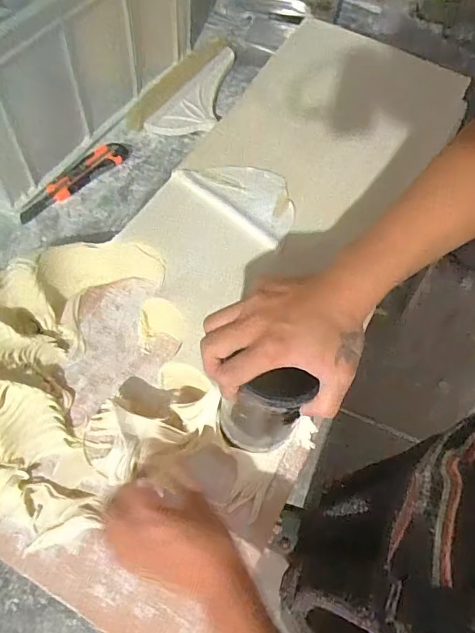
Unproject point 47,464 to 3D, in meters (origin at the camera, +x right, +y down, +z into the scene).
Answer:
(-0.204, 0.159, 0.483)

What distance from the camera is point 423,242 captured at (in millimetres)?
334

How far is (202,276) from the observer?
21.47 inches

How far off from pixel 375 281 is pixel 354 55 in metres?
0.576

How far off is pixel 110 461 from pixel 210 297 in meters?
0.212

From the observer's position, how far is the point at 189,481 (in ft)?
1.600

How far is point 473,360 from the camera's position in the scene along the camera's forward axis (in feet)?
4.936

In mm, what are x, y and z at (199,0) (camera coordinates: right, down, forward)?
(-81, -671, 953)

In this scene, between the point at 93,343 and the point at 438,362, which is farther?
the point at 438,362

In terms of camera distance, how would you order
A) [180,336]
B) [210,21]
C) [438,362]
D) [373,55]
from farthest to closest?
1. [438,362]
2. [210,21]
3. [373,55]
4. [180,336]

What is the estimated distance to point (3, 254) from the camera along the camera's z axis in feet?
2.085

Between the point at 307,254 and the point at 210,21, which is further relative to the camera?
the point at 210,21

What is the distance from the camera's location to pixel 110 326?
1.893ft

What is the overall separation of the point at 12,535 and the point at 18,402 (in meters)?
0.134

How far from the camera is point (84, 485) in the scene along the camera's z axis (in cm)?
48.3

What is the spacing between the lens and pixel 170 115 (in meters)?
0.778

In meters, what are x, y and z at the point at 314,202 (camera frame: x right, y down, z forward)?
(0.107, -0.159, 0.623)

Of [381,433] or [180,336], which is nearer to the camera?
[180,336]

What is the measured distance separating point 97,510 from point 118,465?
50mm

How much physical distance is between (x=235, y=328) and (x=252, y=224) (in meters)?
0.271

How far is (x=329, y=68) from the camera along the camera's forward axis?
72.8 centimetres

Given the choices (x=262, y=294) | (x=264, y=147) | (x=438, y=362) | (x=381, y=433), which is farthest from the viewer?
(x=438, y=362)

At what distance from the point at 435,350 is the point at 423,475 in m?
1.185
